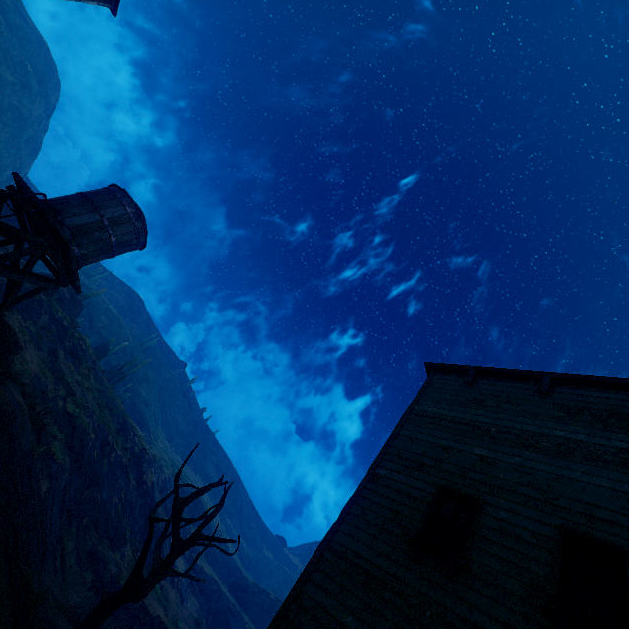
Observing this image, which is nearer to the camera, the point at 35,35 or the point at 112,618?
the point at 112,618

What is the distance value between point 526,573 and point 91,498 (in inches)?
896

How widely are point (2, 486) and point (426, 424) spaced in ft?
38.4

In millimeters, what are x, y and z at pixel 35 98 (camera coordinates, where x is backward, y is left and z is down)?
(-64040, 55856, -43351)

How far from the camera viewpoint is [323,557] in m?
6.13

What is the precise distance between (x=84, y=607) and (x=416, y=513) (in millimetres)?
14186

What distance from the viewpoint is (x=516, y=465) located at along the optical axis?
21.3 ft

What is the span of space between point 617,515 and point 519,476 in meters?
1.41

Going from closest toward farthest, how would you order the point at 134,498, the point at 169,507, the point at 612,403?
the point at 612,403
the point at 134,498
the point at 169,507

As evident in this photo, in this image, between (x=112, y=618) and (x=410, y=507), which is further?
(x=112, y=618)

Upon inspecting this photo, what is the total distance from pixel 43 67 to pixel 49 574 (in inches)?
3685

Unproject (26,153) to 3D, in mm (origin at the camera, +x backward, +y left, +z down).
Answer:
(-69509, 62557, -35114)

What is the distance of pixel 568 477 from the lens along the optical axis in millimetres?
5920

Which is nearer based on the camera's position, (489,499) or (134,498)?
(489,499)

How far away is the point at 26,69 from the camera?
197ft

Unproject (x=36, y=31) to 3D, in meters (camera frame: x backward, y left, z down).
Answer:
(-64.27, 55.87, -56.96)

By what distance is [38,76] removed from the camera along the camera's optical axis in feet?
213

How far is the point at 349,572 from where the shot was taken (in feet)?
18.8

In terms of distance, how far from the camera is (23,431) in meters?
11.8

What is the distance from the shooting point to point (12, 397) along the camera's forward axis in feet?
39.5

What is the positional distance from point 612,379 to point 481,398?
2761 millimetres

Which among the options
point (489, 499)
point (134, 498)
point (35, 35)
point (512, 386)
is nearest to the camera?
point (489, 499)

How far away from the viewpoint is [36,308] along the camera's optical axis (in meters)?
21.8
